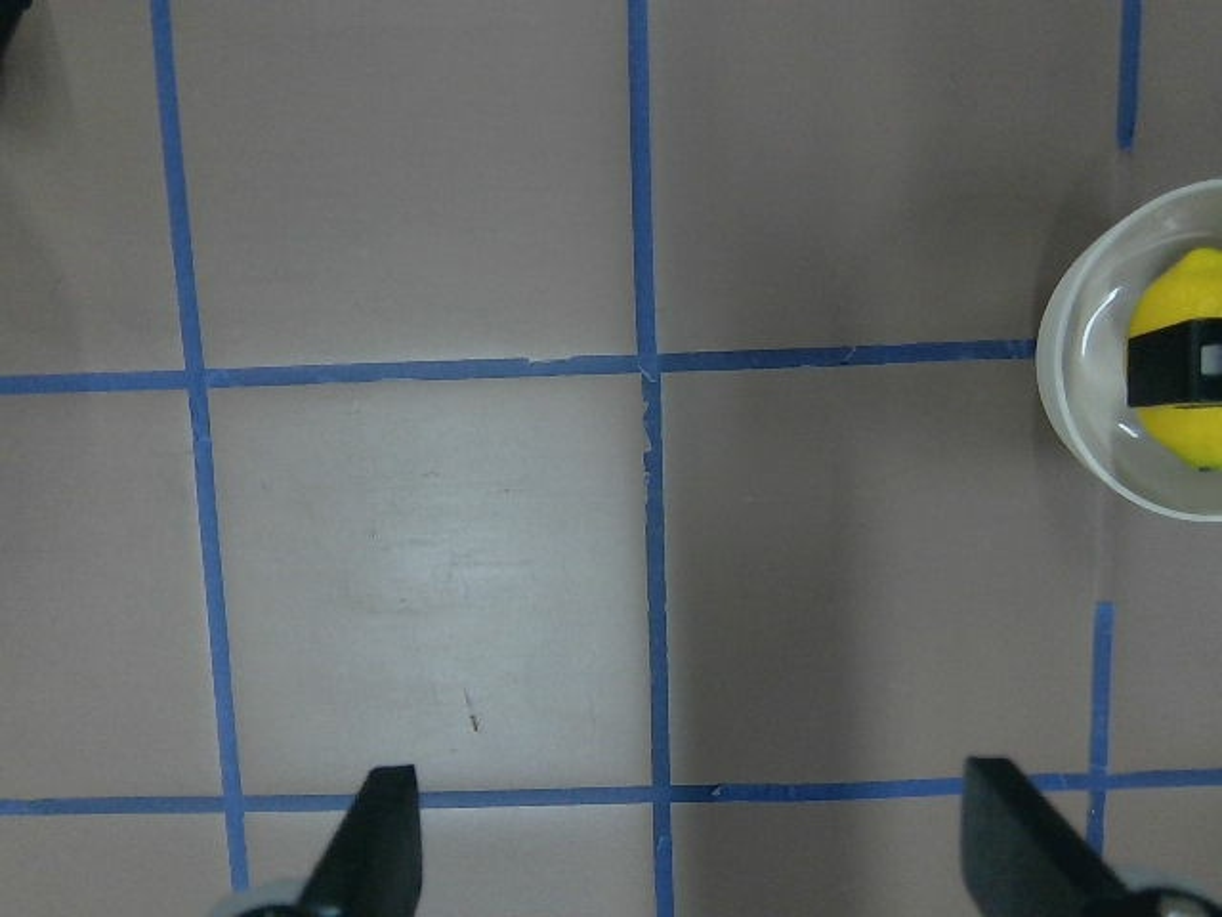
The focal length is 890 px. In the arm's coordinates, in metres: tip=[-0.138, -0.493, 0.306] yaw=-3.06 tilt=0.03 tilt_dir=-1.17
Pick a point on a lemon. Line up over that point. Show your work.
Lemon: at (1186, 295)
Going straight down, the gripper lands at: (649, 519)
Gap right in the picture ≈ 0.243 m
Gap up in the picture ≈ 0.108 m
Picture right, in the arm's axes = (cos(yaw), sin(yaw)) = (cos(-3.06), sin(-3.06)) = (-0.997, -0.082)
Picture up, in the arm's axes = (-sin(yaw), cos(yaw)) = (0.082, -0.997)
Move = gap right × picture right + gap up × picture up = 0.243 × (-0.997, -0.082) + 0.108 × (0.082, -0.997) = (-0.233, -0.128) m
New position = tip + move = (-0.138, -0.493) + (-0.233, -0.128) = (-0.371, -0.621) m
Distance to move = √((-0.233)² + (-0.128)²) = 0.266 m
Lined up to begin with (within 0.02 m)? 0.266 ≥ 0.02, so no
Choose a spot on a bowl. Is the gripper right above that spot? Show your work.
Bowl: at (1083, 329)
Going straight down, the gripper lands at: (649, 519)
Gap right in the picture ≈ 0.221 m
Gap up in the picture ≈ 0.095 m
Picture right, in the arm's axes = (cos(yaw), sin(yaw)) = (cos(-3.06), sin(-3.06)) = (-0.997, -0.082)
Picture up, in the arm's axes = (-sin(yaw), cos(yaw)) = (0.082, -0.997)
Move = gap right × picture right + gap up × picture up = 0.221 × (-0.997, -0.082) + 0.095 × (0.082, -0.997) = (-0.213, -0.113) m
New position = tip + move = (-0.138, -0.493) + (-0.213, -0.113) = (-0.351, -0.606) m
Distance to move = √((-0.213)² + (-0.113)²) = 0.241 m
Lined up (within 0.02 m)? 0.241 ≥ 0.02, so no
